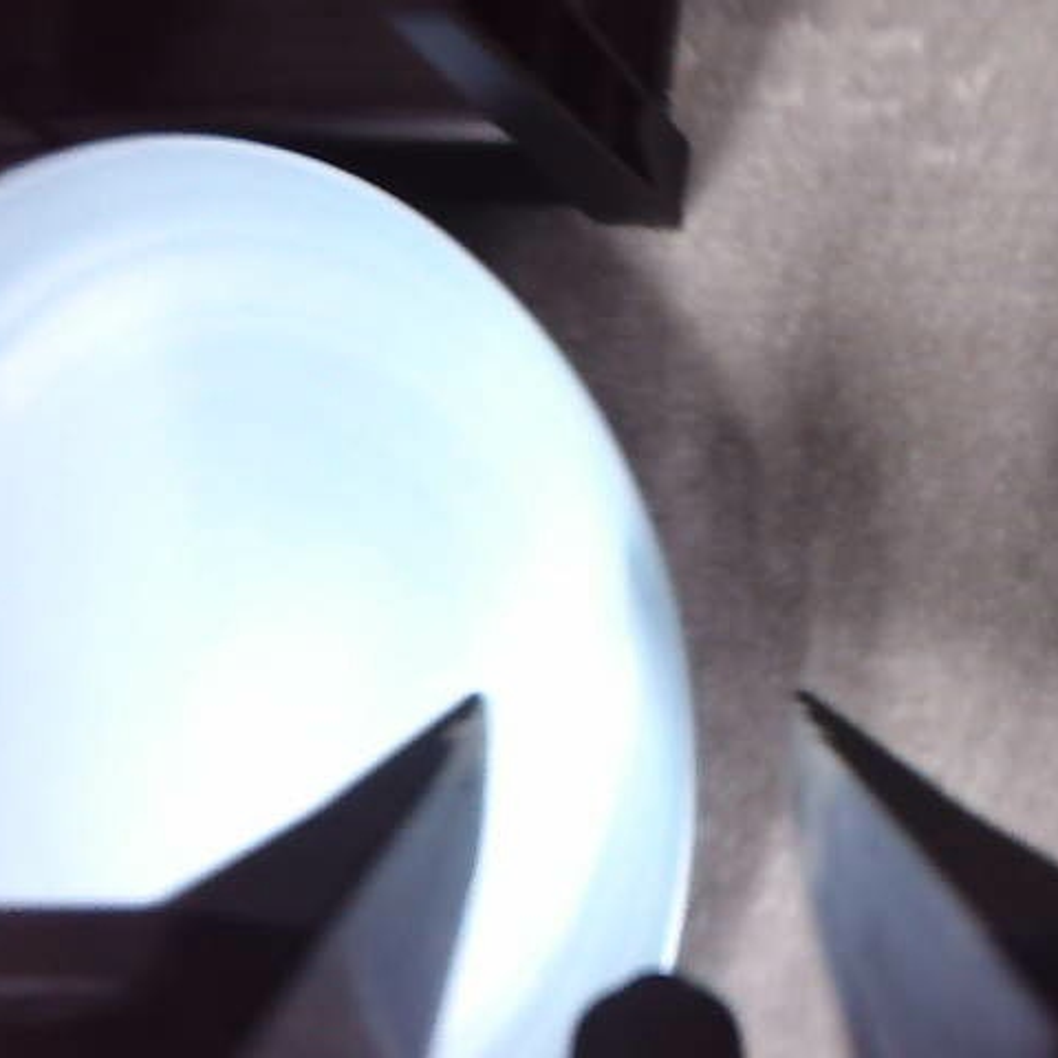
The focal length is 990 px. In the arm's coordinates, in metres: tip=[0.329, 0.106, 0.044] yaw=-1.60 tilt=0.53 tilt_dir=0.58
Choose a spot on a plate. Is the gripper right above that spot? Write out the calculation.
Plate: at (274, 490)
Going straight down, the gripper lands at: (684, 699)
Gap right in the picture ≈ -0.085 m
Gap up in the picture ≈ 0.036 m
Picture right, in the arm's axes = (cos(yaw), sin(yaw)) = (cos(-1.60), sin(-1.60)) = (-0.029, -1.000)
Picture up, in the arm's axes = (-sin(yaw), cos(yaw)) = (1.000, -0.029)
Move = gap right · picture right + gap up · picture up = -0.085 · (-0.029, -1.000) + 0.036 · (1.000, -0.029) = (0.038, 0.084) m
Target = tip + move = (0.329, 0.106) + (0.038, 0.084) = (0.367, 0.190) m
Length of the move = √(0.038² + 0.084²) = 0.092 m
Lined up (within 0.02 m)? 0.092 ≥ 0.02, so no
